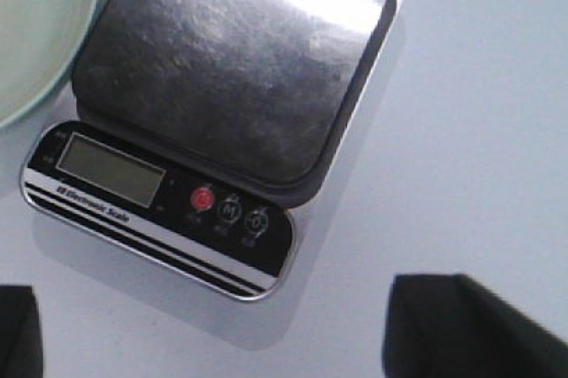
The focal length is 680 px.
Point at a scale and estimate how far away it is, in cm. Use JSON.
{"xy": [224, 63], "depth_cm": 34.6}
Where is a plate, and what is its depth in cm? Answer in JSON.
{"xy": [24, 38], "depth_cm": 39.9}
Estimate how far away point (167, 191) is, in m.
0.34
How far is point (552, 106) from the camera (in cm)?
36.4
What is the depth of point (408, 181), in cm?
35.8
